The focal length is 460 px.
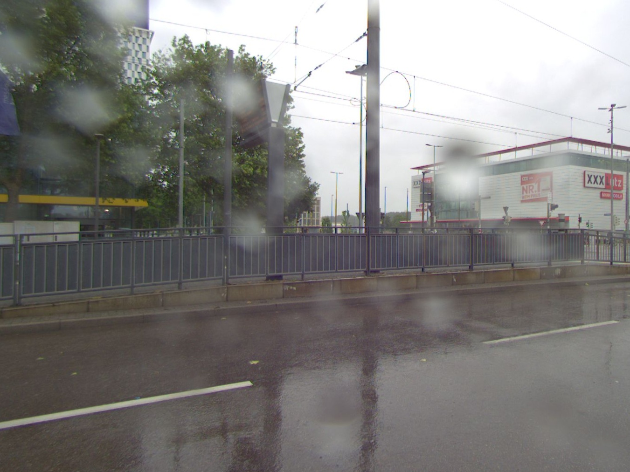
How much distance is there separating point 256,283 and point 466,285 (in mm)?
4545

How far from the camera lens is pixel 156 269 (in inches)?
298

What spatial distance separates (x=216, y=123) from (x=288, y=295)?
3163cm

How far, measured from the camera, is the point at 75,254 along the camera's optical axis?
7.05 metres

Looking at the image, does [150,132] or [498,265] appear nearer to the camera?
[498,265]

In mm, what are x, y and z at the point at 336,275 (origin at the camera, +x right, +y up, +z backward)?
(428, -729, -8816)

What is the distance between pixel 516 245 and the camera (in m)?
11.1

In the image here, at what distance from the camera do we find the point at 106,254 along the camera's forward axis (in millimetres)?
7283

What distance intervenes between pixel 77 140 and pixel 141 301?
28.8m

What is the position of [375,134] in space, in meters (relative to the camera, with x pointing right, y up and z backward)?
(1.30, 2.06, -9.60)

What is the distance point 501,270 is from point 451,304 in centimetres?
188

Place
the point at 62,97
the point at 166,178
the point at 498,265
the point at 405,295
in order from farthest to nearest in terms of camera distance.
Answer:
the point at 166,178
the point at 62,97
the point at 498,265
the point at 405,295

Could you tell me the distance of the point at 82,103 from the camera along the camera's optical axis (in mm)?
31707

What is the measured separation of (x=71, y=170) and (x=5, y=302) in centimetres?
3536

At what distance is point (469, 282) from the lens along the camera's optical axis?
32.8 feet

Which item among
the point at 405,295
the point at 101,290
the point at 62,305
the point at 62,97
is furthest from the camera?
the point at 62,97

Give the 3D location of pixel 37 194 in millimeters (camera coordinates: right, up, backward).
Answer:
(-27641, 4119, -49123)

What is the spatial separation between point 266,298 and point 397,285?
9.27 ft

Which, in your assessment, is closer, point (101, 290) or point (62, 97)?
point (101, 290)

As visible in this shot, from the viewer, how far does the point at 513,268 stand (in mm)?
10904

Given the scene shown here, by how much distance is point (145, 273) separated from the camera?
747 cm

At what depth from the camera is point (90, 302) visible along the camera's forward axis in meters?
7.08

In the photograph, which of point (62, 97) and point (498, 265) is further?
point (62, 97)
